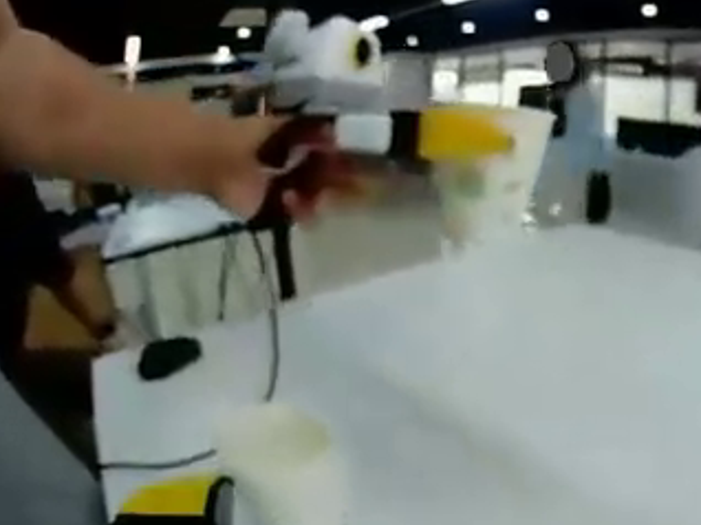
Q1. Depth of the tabletop at (653, 429) from the viewer, in centimetres? Format: JSON
A1. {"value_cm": 35.3}

Q2. closer one? the point at (274, 181) / the point at (534, 7)
Format: JSON
A2. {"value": "point at (274, 181)"}

Q3. what depth is the point at (666, 95) at
(Unit: centimetres) Format: JSON
A3. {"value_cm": 430.4}

